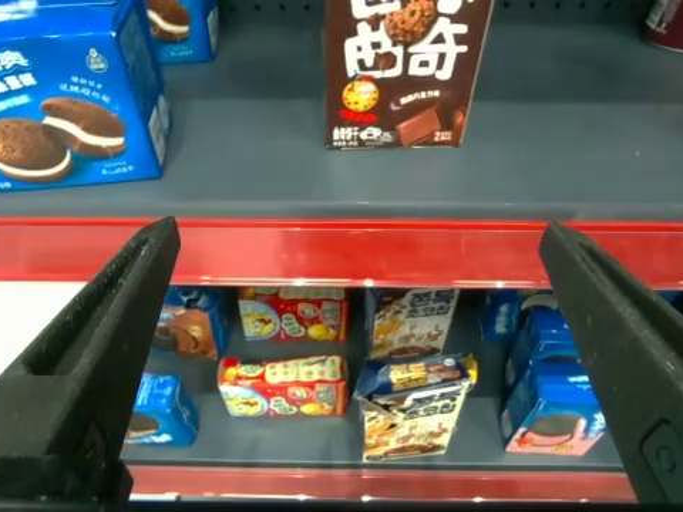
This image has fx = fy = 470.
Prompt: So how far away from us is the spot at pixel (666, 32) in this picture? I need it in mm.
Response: around 403 millimeters

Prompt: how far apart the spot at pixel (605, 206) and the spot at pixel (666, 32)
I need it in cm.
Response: around 24.6 centimeters

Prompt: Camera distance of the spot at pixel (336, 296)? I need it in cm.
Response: around 63.6 centimeters

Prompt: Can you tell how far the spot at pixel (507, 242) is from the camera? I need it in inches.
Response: around 10.9 inches

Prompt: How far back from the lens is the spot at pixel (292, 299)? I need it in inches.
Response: around 25.1 inches

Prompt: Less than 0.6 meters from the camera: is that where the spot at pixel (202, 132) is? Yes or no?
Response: yes

